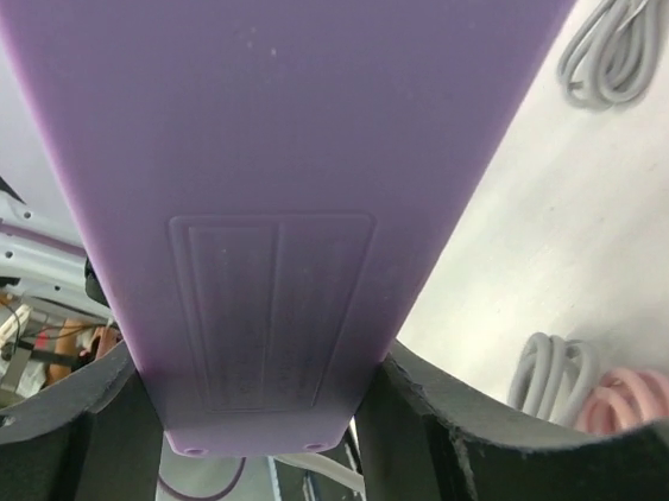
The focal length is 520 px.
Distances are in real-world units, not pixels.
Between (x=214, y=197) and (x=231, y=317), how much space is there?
29mm

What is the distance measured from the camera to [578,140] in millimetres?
420

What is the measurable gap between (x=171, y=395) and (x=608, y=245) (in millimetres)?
333

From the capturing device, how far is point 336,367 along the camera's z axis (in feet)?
0.352

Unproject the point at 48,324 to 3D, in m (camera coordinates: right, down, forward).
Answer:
(-0.533, 0.138, 0.891)

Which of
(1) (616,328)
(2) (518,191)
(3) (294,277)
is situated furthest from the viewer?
(2) (518,191)

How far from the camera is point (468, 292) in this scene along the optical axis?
448 mm

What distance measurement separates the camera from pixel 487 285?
433mm

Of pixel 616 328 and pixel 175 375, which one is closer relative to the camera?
pixel 175 375

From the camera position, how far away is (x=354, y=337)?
3.83 inches

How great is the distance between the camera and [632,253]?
347mm

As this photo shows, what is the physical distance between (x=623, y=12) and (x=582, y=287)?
0.673 feet

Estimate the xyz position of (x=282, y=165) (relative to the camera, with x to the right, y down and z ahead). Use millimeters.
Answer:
(-6, -10, 62)

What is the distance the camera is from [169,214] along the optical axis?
6.5cm

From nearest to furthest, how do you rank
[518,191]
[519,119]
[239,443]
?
[239,443], [518,191], [519,119]

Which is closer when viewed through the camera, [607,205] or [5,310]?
[607,205]

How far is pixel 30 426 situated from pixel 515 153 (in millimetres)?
463

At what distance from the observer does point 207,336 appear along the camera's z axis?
9.1cm

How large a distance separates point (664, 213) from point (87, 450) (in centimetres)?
36.3

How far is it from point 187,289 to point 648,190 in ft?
1.170

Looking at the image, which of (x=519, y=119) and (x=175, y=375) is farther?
(x=519, y=119)

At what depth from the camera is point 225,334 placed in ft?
0.299

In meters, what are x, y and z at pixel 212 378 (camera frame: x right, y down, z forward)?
(-0.026, 0.027, 0.106)
